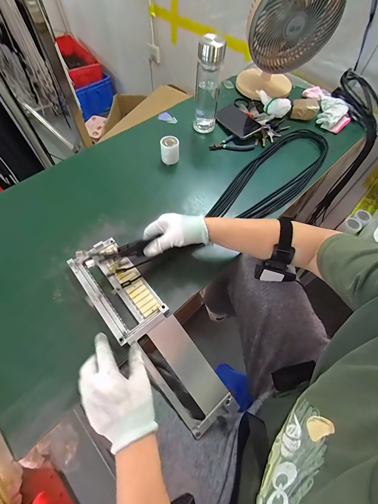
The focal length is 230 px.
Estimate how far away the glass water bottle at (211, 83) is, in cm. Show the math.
Opposite edges: (213, 33), (204, 133)
Physical span ≈ 27.4 cm
Span in pixels = √((213 - 204)² + (133 - 33)²) = 100 px
Distance from the camera = focal length · physical span / span in pixels = 230 · 27.4 / 100 = 63.0 cm
